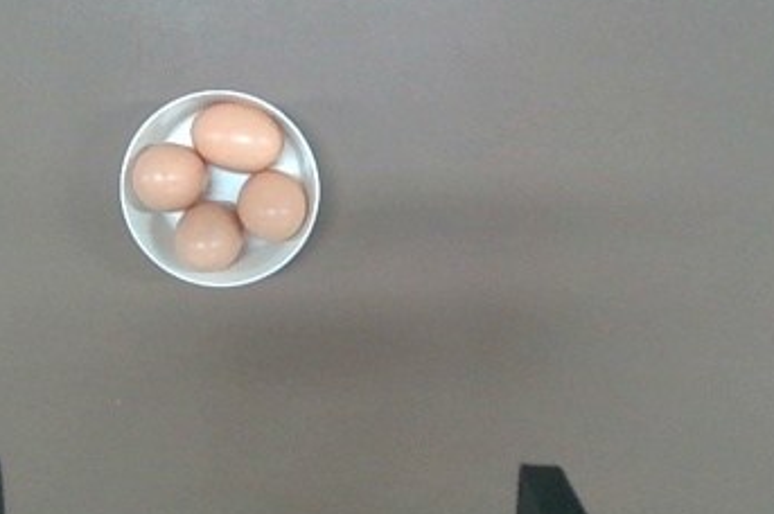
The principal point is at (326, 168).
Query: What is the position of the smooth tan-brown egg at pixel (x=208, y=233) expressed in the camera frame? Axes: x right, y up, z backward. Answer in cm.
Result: (-7.0, -3.9, -52.6)
